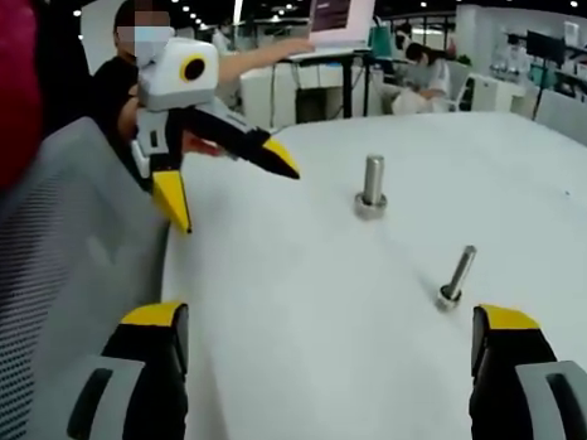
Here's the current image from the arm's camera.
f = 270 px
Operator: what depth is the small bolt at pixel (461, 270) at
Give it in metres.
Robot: 0.158 m.
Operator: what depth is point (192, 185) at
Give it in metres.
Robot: 0.380 m.
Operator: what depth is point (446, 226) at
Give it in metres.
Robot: 0.263 m.
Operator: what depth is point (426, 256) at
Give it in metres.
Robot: 0.230 m.
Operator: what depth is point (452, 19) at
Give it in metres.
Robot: 3.223 m.
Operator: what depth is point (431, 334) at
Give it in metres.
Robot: 0.165 m.
